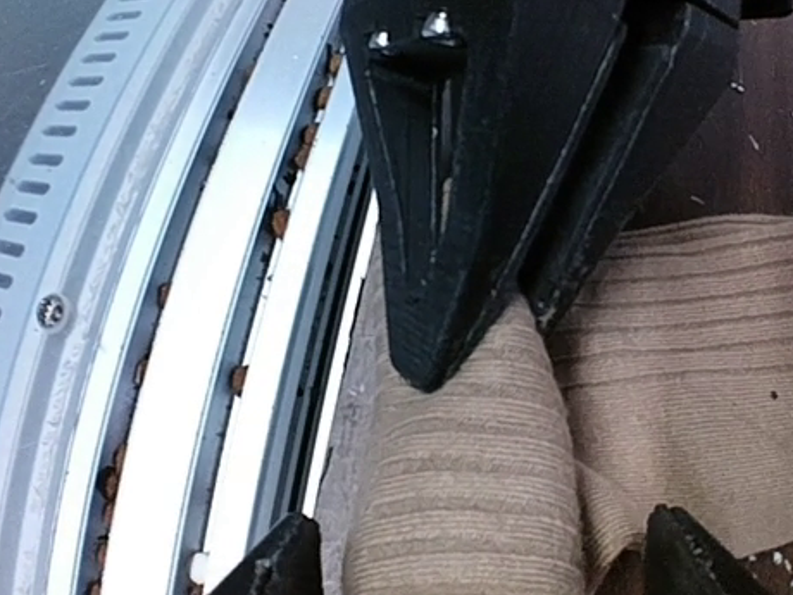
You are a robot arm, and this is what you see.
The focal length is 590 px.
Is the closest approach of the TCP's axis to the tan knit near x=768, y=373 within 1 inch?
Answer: no
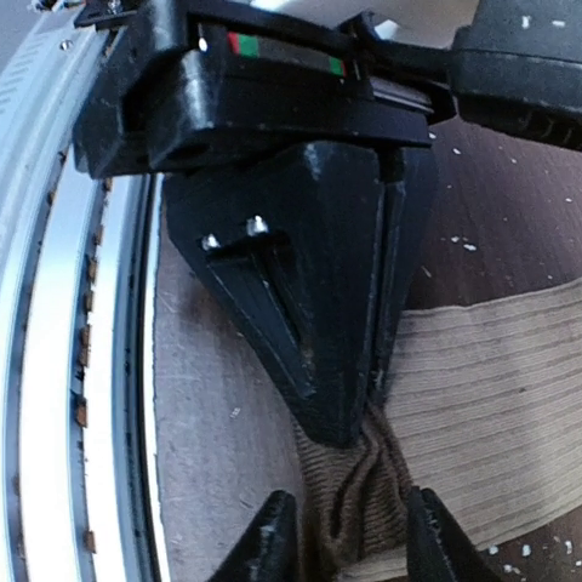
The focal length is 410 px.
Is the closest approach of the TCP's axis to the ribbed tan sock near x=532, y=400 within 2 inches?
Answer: no
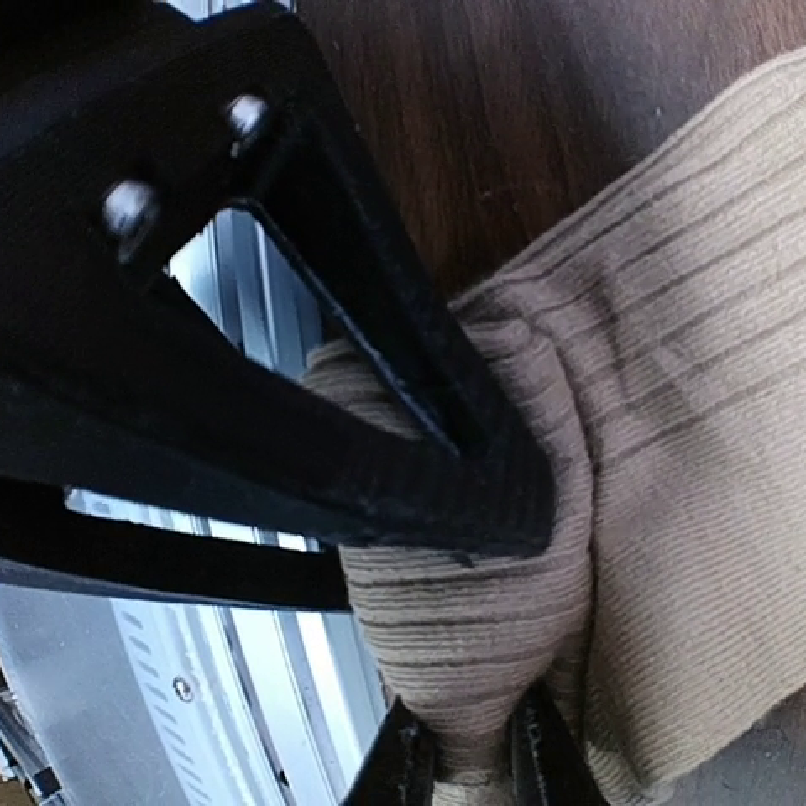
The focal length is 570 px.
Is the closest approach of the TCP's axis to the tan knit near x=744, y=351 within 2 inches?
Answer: no
